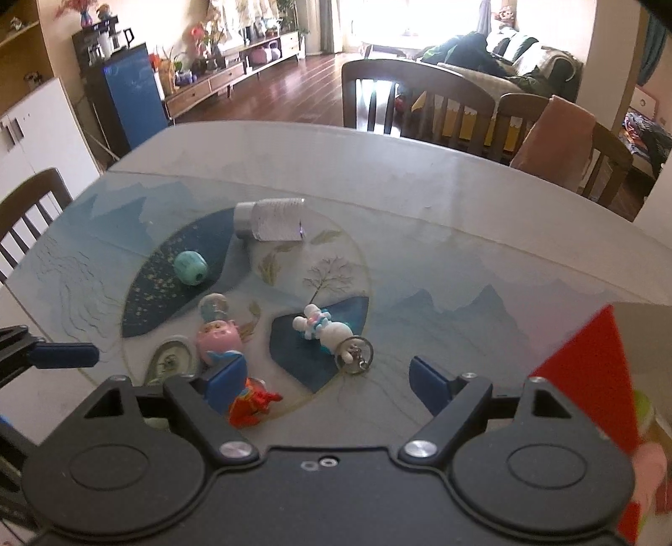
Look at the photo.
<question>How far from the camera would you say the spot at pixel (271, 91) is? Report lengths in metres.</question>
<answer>Depth: 2.749 m.</answer>
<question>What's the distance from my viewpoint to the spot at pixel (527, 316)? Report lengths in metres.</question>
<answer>Depth: 0.247 m.</answer>
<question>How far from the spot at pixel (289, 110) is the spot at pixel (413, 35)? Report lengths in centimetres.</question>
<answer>That's roughly 204.0 cm.</answer>
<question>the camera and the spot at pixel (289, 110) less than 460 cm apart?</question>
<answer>Yes.</answer>
